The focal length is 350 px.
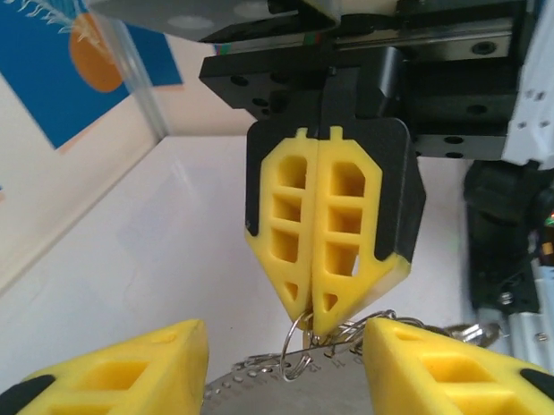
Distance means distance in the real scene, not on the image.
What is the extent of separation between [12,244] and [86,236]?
0.412 feet

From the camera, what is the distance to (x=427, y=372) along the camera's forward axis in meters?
0.064

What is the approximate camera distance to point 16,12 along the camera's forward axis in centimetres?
62.2

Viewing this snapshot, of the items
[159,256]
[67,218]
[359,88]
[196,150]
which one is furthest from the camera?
[196,150]

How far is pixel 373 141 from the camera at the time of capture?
97mm

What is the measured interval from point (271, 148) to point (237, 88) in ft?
0.100

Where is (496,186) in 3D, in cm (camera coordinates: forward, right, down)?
(37.2, 23.5, -2.3)

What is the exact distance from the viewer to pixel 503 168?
0.367 meters

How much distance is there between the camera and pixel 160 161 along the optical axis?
84.3cm

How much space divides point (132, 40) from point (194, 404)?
2.969ft

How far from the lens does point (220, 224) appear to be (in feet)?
2.032

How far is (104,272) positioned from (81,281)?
0.038 meters

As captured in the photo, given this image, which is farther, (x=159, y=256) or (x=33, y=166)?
(x=33, y=166)

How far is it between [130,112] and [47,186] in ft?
0.918

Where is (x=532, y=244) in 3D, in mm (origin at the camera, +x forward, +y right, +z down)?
(445, 328, 48)

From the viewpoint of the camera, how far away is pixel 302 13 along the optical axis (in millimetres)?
89

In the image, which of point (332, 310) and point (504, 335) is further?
point (504, 335)

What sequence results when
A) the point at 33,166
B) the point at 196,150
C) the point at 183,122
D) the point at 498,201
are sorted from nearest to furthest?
the point at 498,201, the point at 33,166, the point at 196,150, the point at 183,122

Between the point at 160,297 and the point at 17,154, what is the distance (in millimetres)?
399

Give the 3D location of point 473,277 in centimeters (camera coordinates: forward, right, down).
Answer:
(43.2, 24.4, 8.7)

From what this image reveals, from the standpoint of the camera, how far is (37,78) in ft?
2.171

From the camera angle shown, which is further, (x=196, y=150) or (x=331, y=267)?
(x=196, y=150)

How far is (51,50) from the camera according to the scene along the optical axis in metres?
0.682
